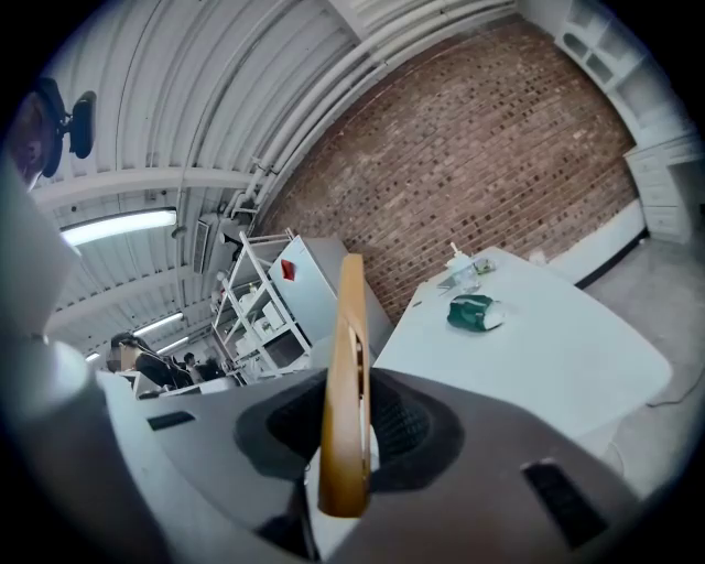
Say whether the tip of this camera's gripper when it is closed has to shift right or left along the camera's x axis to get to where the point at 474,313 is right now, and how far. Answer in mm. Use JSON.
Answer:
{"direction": "right", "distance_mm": 307}

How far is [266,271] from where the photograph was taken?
1.608m

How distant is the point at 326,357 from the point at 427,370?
3.197 feet

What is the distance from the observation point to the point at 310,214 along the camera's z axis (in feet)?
6.010

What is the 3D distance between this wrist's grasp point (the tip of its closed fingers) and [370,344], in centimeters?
117.6

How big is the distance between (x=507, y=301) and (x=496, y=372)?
276mm

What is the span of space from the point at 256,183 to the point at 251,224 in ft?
2.496

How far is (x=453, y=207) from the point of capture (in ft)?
3.862

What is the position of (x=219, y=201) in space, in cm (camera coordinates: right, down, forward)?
(-185.5, -117.4, 180.1)

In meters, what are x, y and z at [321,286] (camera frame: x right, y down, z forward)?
(-0.237, 0.010, 1.199)

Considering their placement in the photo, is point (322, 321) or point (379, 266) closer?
point (322, 321)

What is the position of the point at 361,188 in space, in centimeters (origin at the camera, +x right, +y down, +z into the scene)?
(7.9, -93.5, 147.8)

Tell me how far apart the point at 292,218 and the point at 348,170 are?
3.063 ft

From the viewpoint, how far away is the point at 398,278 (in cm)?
157.1

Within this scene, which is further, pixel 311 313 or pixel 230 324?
pixel 230 324

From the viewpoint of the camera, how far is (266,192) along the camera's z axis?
5.692 ft

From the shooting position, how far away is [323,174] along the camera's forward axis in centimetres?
161.1

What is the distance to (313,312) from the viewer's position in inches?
51.43

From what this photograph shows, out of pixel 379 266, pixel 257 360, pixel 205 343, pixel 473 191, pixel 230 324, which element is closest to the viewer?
pixel 473 191

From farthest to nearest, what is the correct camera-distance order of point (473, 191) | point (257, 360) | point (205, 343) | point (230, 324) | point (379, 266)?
point (205, 343) > point (230, 324) > point (257, 360) > point (379, 266) > point (473, 191)

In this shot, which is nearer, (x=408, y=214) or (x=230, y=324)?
(x=408, y=214)

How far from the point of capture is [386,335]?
1452 mm

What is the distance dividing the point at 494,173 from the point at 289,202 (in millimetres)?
2179

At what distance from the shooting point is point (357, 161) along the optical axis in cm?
140.7

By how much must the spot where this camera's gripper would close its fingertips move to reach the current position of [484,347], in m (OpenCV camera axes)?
(0.310, 0.091, 0.210)

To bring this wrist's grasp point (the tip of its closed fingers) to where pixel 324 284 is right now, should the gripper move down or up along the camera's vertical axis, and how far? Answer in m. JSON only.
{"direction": "up", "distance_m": 0.059}

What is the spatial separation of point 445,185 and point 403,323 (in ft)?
3.899
